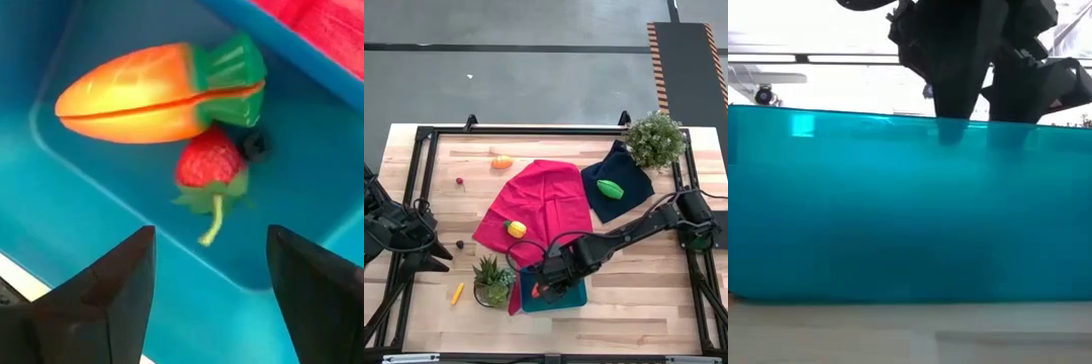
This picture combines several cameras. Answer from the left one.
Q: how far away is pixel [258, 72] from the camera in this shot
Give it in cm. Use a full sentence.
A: In this image, the depth of pixel [258, 72] is roughly 11.8 cm.
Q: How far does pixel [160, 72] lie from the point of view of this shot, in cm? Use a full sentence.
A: Looking through the camera, pixel [160, 72] is about 12.0 cm away.
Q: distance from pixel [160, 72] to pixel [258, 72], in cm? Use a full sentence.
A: Pixel [160, 72] and pixel [258, 72] are 3.6 cm apart.
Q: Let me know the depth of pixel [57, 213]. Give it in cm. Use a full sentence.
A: The distance between the lens and pixel [57, 213] is 16.2 cm.
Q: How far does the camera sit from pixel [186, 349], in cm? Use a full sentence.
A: The range from the camera to pixel [186, 349] is 14.4 cm.
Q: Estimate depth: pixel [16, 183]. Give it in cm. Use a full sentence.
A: Measured from the camera, pixel [16, 183] is 16.2 cm away.
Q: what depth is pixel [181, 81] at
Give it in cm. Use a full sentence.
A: The distance between the lens and pixel [181, 81] is 12.0 cm.
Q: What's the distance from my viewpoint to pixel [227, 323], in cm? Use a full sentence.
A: The z-distance from the camera to pixel [227, 323] is 16.7 cm.
